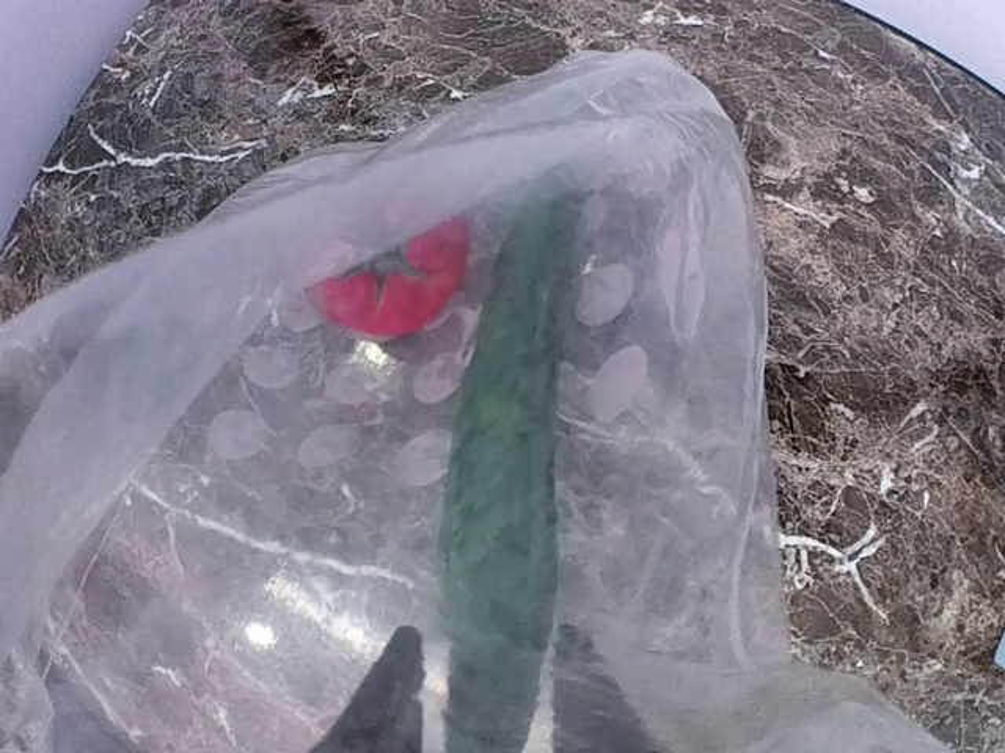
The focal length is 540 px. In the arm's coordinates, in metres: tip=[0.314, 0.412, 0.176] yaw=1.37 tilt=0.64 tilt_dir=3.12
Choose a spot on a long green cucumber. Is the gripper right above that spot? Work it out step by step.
Long green cucumber: pixel (500, 518)
Where the gripper would land: (534, 551)
Offset right in the picture ≈ -0.015 m
Offset up in the picture ≈ 0.015 m
Picture right, in the arm's axes = (cos(yaw), sin(yaw)) = (cos(1.37), sin(1.37)) = (0.199, 0.980)
Picture up, in the arm's axes = (-sin(yaw), cos(yaw)) = (-0.980, 0.199)
Move = offset right * picture right + offset up * picture up = -0.015 * (0.199, 0.980) + 0.015 * (-0.980, 0.199) = (-0.018, -0.012) m
Target = tip + move = (0.314, 0.412) + (-0.018, -0.012) = (0.296, 0.400) m
Distance to move = sqrt((-0.018)^2 + (-0.012)^2) = 0.022 m
Lined up (within 0.02 m)? 0.022 >= 0.02, so no
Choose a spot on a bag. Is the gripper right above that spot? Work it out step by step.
Bag: pixel (225, 461)
Where the gripper would land: (534, 551)
Offset right in the picture ≈ -0.162 m
Offset up in the picture ≈ 0.038 m
Picture right, in the arm's axes = (cos(yaw), sin(yaw)) = (cos(1.37), sin(1.37)) = (0.199, 0.980)
Picture up, in the arm's axes = (-sin(yaw), cos(yaw)) = (-0.980, 0.199)
Move = offset right * picture right + offset up * picture up = -0.162 * (0.199, 0.980) + 0.038 * (-0.980, 0.199) = (-0.069, -0.151) m
Target = tip + move = (0.314, 0.412) + (-0.069, -0.151) = (0.245, 0.261) m
Distance to move = sqrt((-0.069)^2 + (-0.151)^2) = 0.166 m
Lined up (within 0.02 m)? 0.166 >= 0.02, so no
